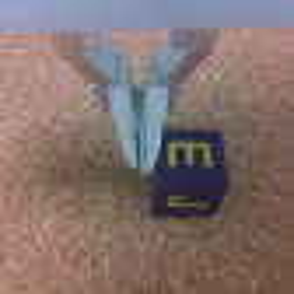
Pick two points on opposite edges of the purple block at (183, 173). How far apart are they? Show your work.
Real size ≈ 3.3 cm
Endpoints: (155, 173), (225, 173)
Size in the image = 225 − 155 = 70 px
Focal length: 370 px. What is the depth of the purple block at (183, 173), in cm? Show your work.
Distance from the camera = focal length × real size ÷ size in the image = 370 × 3.3 ÷ 70 = 17.4 cm
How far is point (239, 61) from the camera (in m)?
0.269
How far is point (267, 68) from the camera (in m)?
0.265
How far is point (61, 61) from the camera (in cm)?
26.7
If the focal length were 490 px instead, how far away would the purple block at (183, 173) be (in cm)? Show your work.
Distance from the camera = focal length × real size ÷ size in the image = 490 × 3.3 ÷ 70 = 23.1 cm
